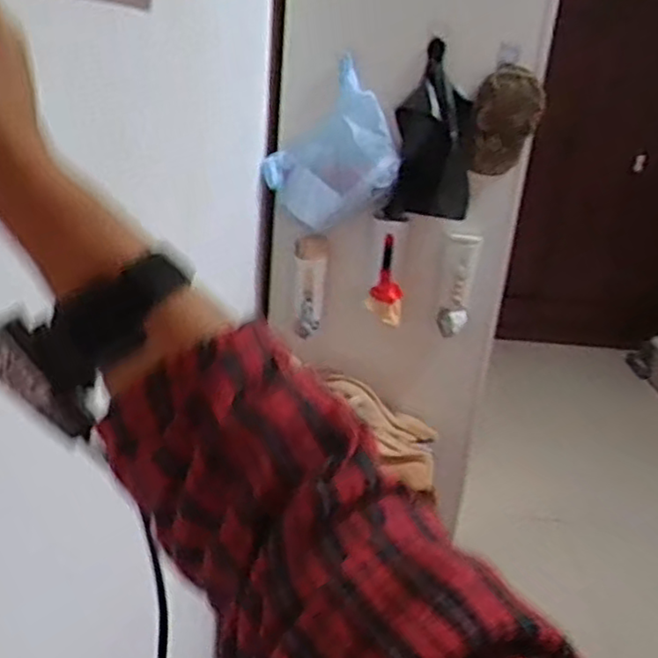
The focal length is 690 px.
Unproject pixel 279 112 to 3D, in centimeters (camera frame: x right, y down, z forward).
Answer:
(-13.6, -59.8, 191.0)

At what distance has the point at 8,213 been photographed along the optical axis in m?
0.316

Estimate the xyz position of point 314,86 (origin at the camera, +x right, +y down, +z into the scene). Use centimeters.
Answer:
(-4.0, -64.8, 185.1)

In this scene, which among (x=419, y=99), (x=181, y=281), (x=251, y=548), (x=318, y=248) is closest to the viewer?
(x=251, y=548)

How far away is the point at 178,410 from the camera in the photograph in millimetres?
301

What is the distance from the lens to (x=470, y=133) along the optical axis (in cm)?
176.2

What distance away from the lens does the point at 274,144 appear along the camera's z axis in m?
1.935

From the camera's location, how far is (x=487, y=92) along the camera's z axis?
190.3 centimetres

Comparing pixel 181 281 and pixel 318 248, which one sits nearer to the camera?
pixel 181 281

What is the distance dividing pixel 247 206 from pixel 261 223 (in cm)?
6.1

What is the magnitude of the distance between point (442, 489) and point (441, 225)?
0.880m

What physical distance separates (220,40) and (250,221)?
0.487 m

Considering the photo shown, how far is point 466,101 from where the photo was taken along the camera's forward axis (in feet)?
5.640

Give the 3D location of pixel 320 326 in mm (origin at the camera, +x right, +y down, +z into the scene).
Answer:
(-26, -8, 2066)

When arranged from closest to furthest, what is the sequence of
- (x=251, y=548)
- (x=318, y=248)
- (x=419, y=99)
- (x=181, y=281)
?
1. (x=251, y=548)
2. (x=181, y=281)
3. (x=419, y=99)
4. (x=318, y=248)

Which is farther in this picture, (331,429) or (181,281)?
(181,281)

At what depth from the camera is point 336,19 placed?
1.763 m

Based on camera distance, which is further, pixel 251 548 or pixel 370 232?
pixel 370 232

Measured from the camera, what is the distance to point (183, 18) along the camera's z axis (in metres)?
1.864

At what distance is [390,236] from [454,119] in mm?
347

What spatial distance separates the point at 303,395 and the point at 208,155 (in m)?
1.709

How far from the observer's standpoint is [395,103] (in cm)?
179.1

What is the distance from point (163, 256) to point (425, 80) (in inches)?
62.00
